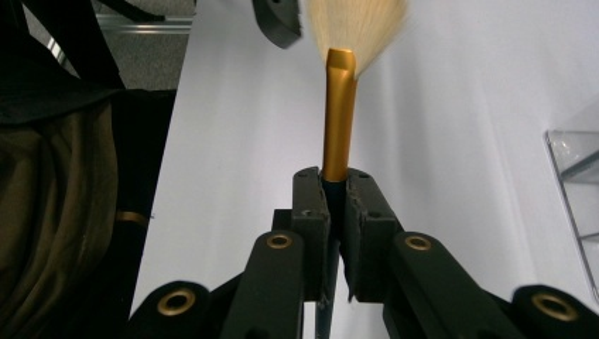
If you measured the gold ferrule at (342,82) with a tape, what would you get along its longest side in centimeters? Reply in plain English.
4 cm or so.

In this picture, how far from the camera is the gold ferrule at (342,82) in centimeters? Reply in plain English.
Its depth is about 8 cm.

